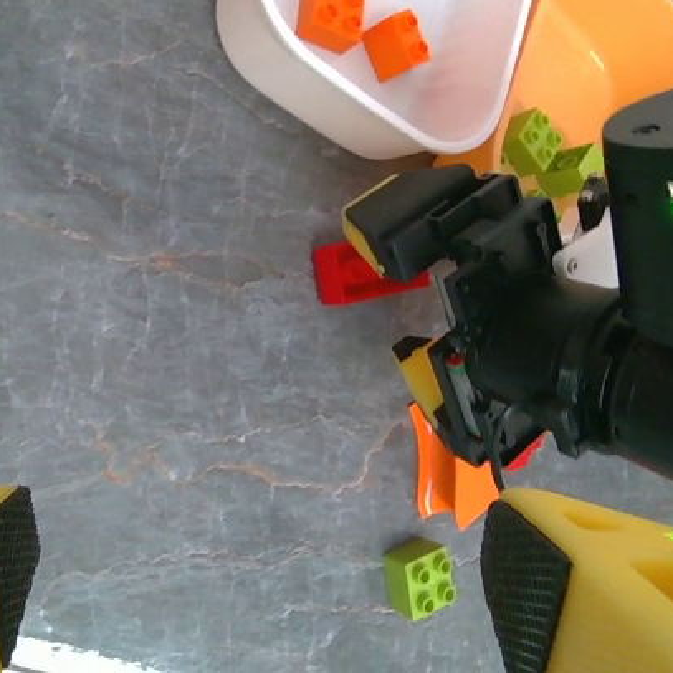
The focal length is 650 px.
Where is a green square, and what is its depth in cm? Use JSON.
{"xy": [419, 581], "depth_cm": 34.7}
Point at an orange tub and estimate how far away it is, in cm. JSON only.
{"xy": [610, 43], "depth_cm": 48.5}
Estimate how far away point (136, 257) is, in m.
0.309
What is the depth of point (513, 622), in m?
0.083
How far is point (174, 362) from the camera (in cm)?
31.4
